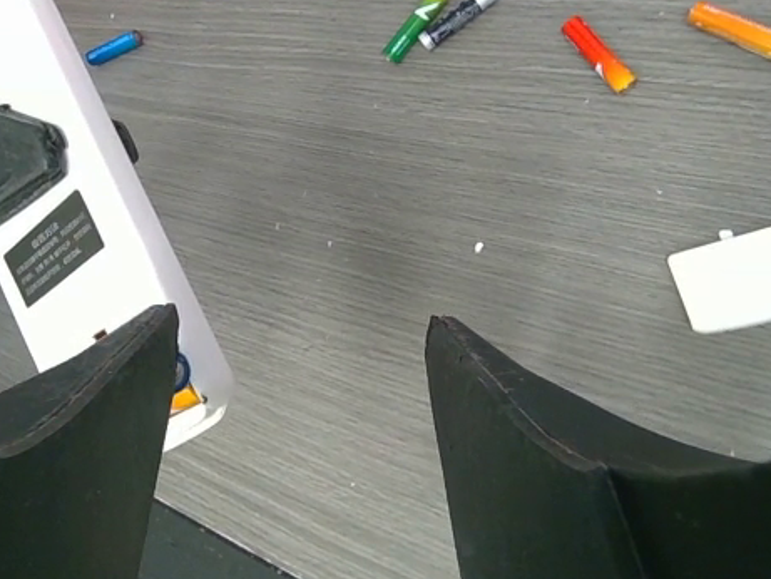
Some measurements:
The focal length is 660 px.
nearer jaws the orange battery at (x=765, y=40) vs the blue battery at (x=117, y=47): orange battery
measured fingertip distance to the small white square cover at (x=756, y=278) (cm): 21
